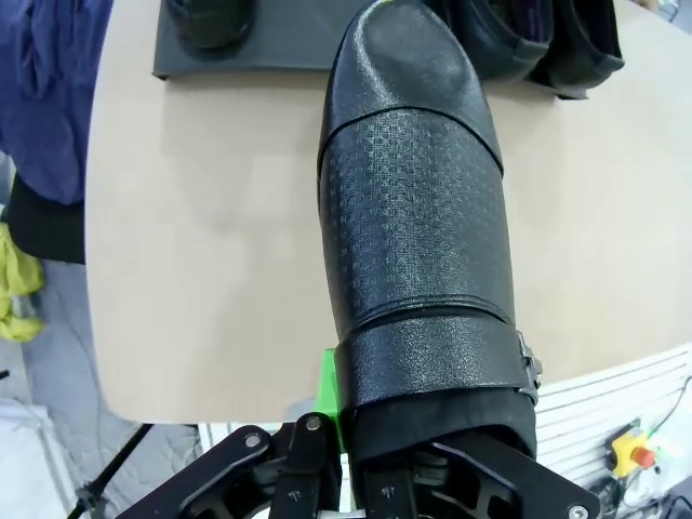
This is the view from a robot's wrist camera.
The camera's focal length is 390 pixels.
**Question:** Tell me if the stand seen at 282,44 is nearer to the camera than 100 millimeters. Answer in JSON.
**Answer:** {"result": false}

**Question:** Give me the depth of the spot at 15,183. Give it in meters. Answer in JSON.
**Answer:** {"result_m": 0.699}

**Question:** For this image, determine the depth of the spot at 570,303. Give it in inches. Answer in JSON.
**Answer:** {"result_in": 16.9}

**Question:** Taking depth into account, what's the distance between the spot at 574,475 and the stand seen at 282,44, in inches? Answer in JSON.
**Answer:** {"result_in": 33.2}

